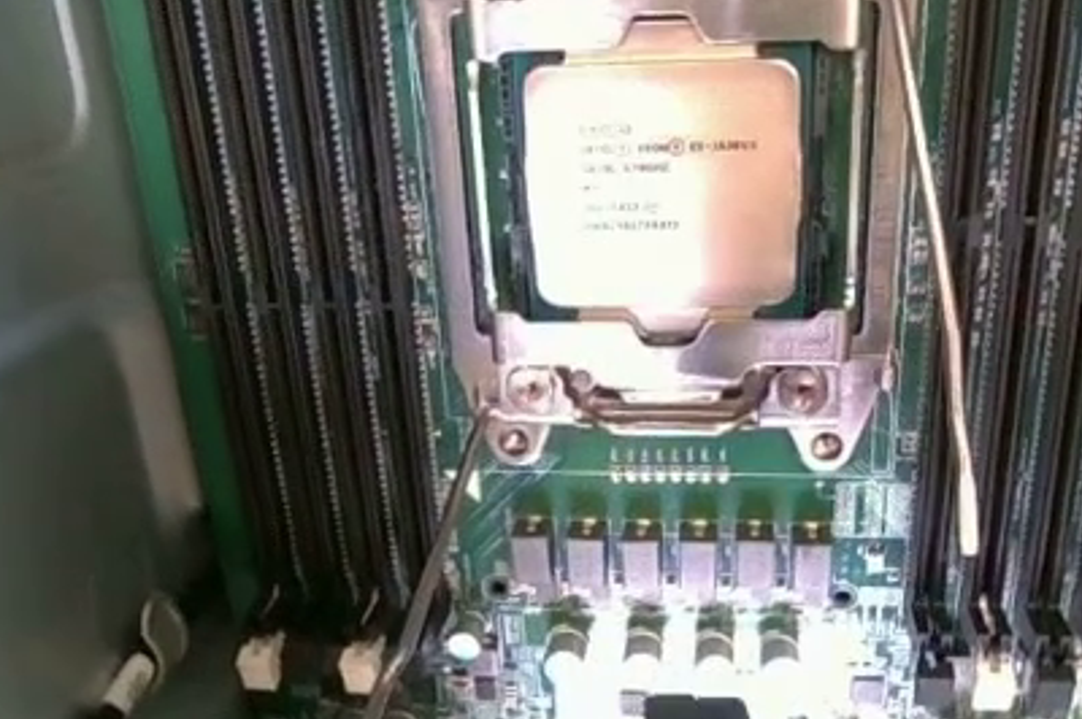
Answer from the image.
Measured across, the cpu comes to 4cm.
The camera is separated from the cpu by 17cm.
